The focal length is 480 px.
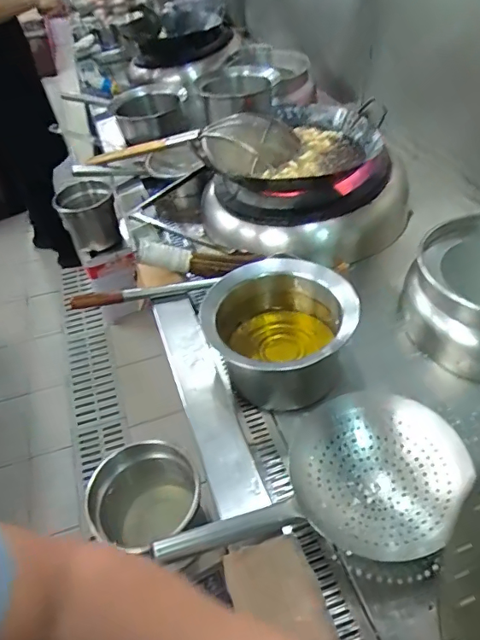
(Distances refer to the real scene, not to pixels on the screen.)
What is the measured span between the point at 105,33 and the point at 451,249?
1.896 metres

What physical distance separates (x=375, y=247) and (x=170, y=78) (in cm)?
121.4

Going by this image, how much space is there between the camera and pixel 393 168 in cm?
111.9

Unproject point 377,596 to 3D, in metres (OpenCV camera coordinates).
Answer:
(0.188, 0.378, 0.662)

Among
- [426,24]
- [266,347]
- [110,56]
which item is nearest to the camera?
[266,347]

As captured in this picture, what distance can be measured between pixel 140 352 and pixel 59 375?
31.7 cm

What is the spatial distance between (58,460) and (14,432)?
0.788 feet

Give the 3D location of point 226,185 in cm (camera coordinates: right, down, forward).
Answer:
(-3.3, -33.4, 120.1)

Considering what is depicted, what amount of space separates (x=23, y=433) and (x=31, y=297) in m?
0.776

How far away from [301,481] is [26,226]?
7.116 ft

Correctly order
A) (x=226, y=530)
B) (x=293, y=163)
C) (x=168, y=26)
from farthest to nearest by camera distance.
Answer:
(x=168, y=26) > (x=293, y=163) > (x=226, y=530)

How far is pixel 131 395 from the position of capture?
1.940 m

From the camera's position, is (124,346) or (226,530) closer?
(226,530)

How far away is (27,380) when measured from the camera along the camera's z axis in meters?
1.832

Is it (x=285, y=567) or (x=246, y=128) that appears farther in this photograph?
(x=246, y=128)

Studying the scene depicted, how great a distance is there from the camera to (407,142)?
1.361m

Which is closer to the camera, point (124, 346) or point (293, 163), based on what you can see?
point (293, 163)

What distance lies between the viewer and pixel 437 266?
0.981 m

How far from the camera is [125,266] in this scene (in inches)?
71.31

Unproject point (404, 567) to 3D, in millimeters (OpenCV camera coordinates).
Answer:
(227, 342, 668)

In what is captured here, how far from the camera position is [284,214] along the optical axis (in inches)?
44.35

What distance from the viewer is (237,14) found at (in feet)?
8.033

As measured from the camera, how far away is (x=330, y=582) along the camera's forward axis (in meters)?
0.674
